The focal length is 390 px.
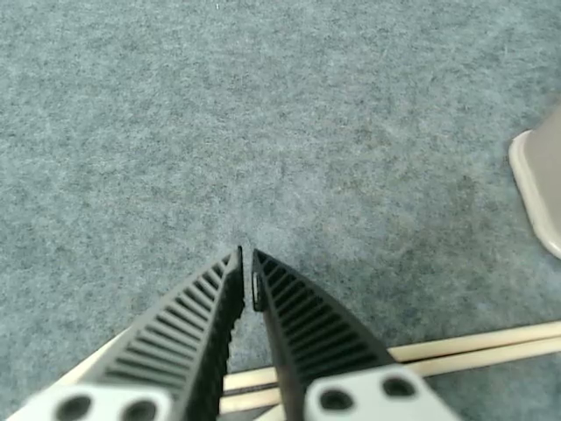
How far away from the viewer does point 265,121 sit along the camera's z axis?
8.69 inches

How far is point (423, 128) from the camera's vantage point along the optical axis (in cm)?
21.3

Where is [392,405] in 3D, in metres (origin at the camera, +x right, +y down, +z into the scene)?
(0.019, 0.032, 0.067)

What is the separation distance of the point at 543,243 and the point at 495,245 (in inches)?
0.80

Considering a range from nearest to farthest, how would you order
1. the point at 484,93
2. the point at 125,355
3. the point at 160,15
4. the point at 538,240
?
the point at 125,355 → the point at 538,240 → the point at 484,93 → the point at 160,15

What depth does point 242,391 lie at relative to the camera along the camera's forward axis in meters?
0.16

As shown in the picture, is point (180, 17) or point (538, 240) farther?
point (180, 17)

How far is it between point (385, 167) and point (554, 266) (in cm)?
8.8

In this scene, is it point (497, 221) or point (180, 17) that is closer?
point (497, 221)

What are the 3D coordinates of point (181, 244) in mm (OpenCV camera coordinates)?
(-47, 16, 191)

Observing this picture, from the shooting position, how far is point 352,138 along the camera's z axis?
213 mm

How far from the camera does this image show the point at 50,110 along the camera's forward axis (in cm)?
23.1

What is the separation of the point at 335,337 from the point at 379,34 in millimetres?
215

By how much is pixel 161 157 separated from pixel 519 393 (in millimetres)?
196

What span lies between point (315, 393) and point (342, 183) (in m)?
0.14

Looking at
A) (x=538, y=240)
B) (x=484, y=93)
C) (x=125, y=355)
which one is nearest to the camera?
(x=125, y=355)

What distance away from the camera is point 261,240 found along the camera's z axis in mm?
190

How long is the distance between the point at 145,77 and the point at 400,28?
0.16 meters

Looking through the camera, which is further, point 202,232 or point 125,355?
point 202,232

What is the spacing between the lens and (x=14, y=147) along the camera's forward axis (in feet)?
0.72

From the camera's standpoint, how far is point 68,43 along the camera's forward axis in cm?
25.4

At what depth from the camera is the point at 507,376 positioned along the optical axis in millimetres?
160

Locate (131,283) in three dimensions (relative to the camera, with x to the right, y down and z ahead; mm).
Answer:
(-69, 33, 184)
